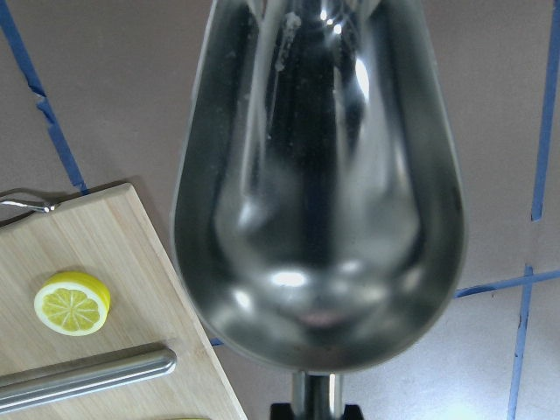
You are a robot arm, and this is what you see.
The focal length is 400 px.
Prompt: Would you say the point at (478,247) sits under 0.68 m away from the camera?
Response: yes

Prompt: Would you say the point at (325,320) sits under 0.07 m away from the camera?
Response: no

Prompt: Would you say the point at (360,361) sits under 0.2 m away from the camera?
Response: yes

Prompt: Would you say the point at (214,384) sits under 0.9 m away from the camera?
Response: yes

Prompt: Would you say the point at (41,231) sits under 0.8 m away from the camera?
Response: yes

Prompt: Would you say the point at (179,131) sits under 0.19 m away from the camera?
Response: no

